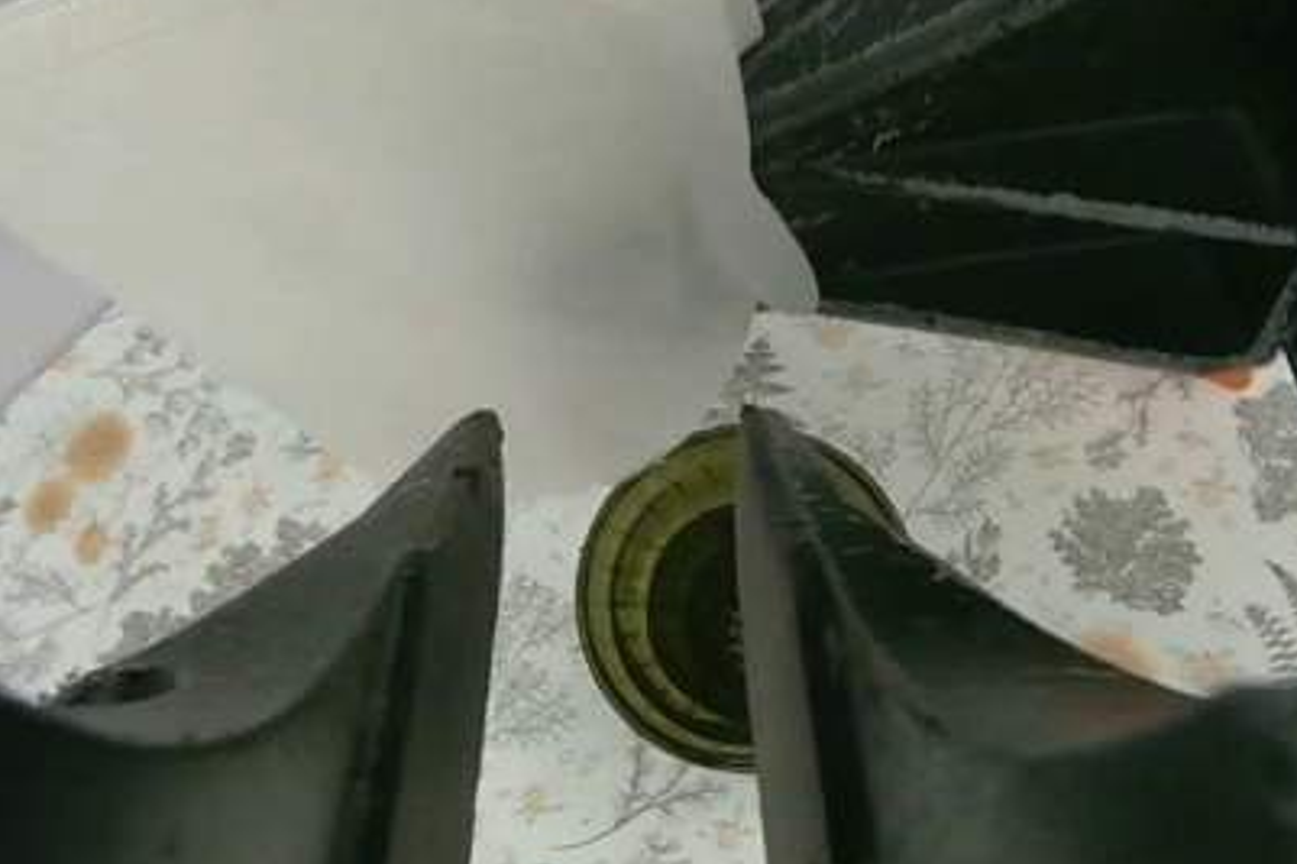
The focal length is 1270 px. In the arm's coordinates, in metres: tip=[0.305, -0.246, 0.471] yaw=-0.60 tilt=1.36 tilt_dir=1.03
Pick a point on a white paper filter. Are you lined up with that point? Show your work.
White paper filter: at (490, 163)
Spot straight below the gripper: (879, 808)
Error right in the picture ≈ -0.005 m
Error up in the picture ≈ 0.020 m
Picture right, in the arm's axes = (cos(yaw), sin(yaw)) = (cos(-0.60), sin(-0.60)) = (0.825, -0.565)
Picture up, in the arm's axes = (-sin(yaw), cos(yaw)) = (0.565, 0.825)
Move = error right × picture right + error up × picture up = -0.005 × (0.825, -0.565) + 0.020 × (0.565, 0.825) = (0.007, 0.019) m
New position = tip + move = (0.305, -0.246) + (0.007, 0.019) = (0.312, -0.227) m
Length of the move = √(0.007² + 0.019²) = 0.02025 m
Lined up (within 0.02 m)? 0.02025 ≥ 0.02, so no
